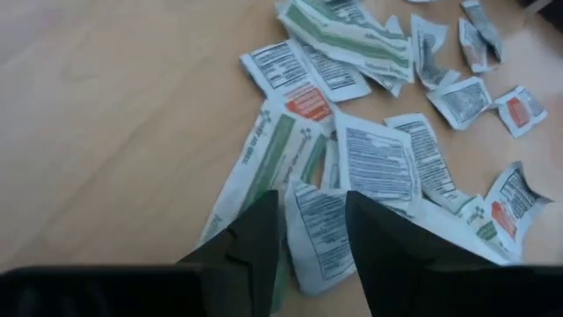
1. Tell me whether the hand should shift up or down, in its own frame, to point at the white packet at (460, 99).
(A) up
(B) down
(A) up
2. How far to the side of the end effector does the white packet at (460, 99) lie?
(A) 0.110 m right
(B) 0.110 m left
(A) 0.110 m right
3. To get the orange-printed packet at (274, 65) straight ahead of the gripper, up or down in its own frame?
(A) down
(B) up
(B) up
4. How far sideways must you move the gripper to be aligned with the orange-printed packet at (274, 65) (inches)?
0.5 in left.
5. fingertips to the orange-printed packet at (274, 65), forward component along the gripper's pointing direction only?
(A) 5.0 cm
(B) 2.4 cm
(A) 5.0 cm
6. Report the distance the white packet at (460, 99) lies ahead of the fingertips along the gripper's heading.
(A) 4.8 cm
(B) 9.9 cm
(B) 9.9 cm
